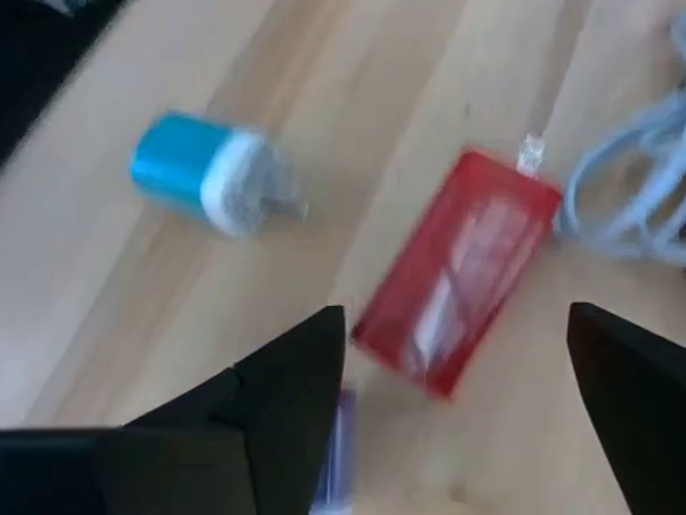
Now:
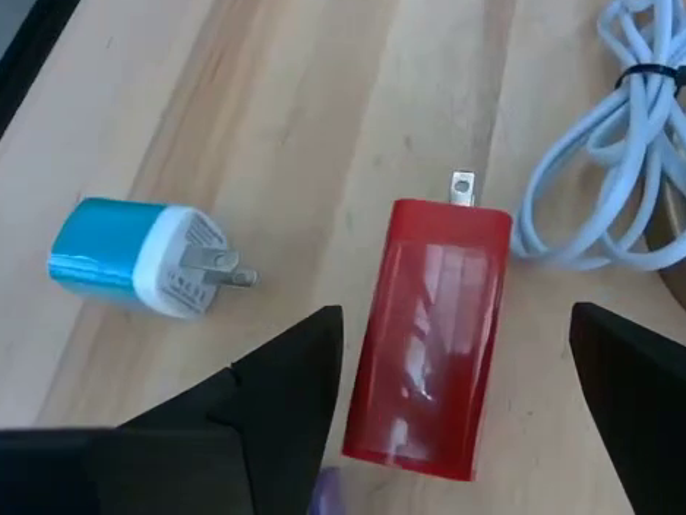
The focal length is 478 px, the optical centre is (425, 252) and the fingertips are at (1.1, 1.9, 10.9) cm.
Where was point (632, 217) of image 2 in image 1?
[671, 212]
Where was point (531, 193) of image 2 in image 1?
[577, 176]
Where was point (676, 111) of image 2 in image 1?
out of view
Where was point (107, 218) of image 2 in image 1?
[184, 135]
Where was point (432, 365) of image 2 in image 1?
[444, 313]
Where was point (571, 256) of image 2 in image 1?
[604, 240]
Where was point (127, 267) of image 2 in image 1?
[196, 181]
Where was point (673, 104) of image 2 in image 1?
out of view
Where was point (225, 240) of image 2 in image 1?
[285, 172]
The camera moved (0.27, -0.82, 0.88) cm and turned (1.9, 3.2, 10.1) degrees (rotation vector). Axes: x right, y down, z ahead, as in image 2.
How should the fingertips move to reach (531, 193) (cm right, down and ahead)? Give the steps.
Same point in image 1: (577, 176)
Lens distortion: small
With the camera's turn undone = (577, 176) rotated by (-1.9, -3.2, -10.1) degrees = (534, 171)
Parallax in y = 171 - 193 = -22 px
Pixels from centre = 171 - 252 = -81 px
Depth = (focal length * move down - pixels from centre * move ahead) / parallax = (478 * (-0.82) - (-81) * 0.88) / (-22) = (-391.96 - (-71.28)) / (-22) = -320.68 / (-22) = 14.6 cm
Right of the camera = (x - centre x) * depth / focal length = (531 - 425) * 14.6 / 478 = 3.2 cm
Down from the camera = (y - centre y) * depth / focal length = (193 - 252) * 14.6 / 478 = -1.8 cm
Offset = (right, down, depth) - fingertips = (3.2, -1.8, 14.6) - (1.1, 1.9, 10.9) = (2.1, -3.7, 3.7) cm
Would closing now pinch that exact spot? no
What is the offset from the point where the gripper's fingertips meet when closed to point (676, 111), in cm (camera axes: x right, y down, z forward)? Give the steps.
Same point in image 1: out of view, so can't triangulate
Depth by eye ~ 12.5 cm
Right of the camera = (x - centre x) * depth / focal length = (676 - 425) * 12.5 / 478 = 6.6 cm
Down from the camera = (y - centre y) * depth / focal length = (111 - 252) * 12.5 / 478 = -3.7 cm
Offset = (right, down, depth) - fingertips = (6.6, -3.7, 12.5) - (1.1, 1.9, 10.9) = (5.5, -5.6, 1.6) cm
Would closing now pinch that exact spot? no
